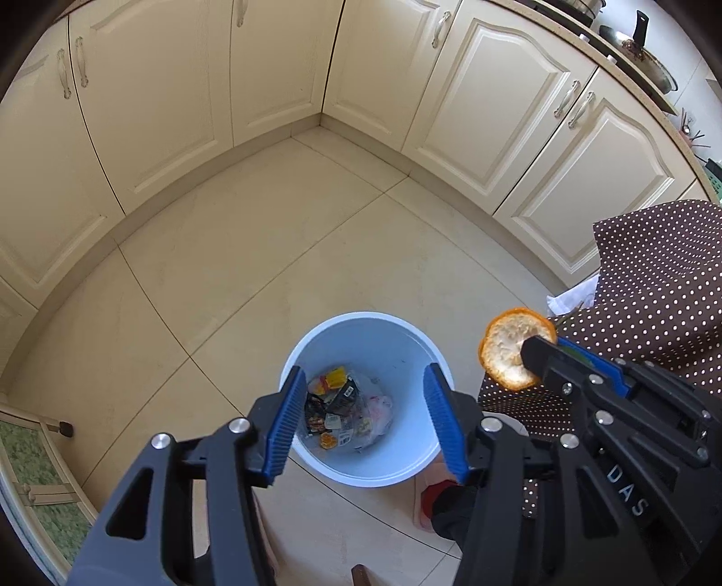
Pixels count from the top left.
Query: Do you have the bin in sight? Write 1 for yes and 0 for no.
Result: 1
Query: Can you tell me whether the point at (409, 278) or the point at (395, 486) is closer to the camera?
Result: The point at (395, 486).
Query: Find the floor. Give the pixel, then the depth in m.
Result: (253, 271), 0.679 meters
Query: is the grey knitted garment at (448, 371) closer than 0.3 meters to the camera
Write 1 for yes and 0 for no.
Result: Grey knitted garment not visible.
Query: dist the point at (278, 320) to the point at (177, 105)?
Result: 0.659 meters.
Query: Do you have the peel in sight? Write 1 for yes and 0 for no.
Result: 1
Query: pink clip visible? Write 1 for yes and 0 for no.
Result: 0
